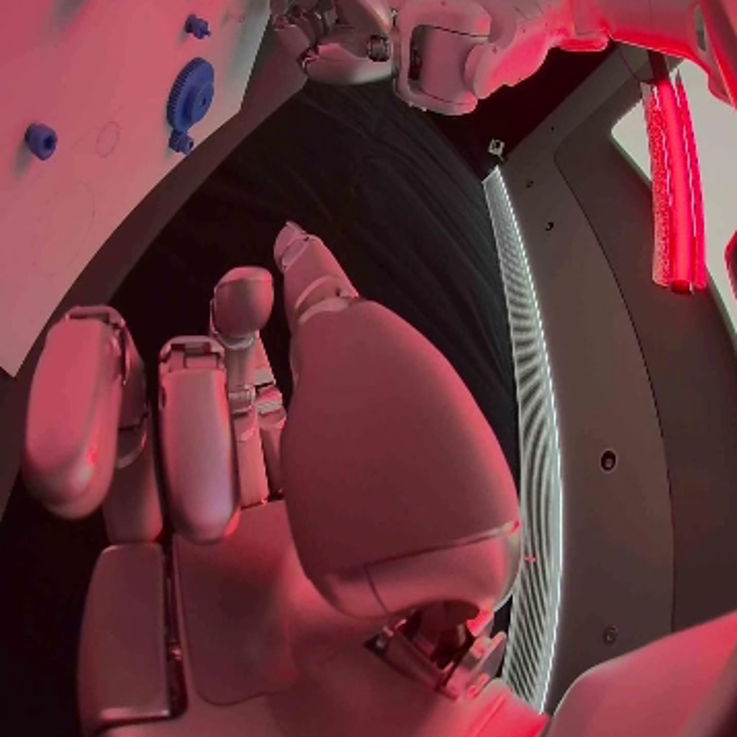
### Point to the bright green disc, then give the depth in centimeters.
This photo doesn't show any bright green disc.

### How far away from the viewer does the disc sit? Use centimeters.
16.1 cm

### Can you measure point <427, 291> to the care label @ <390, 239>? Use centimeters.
This image doesn't seem to have a care label in it.

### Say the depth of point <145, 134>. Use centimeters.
14.7 cm

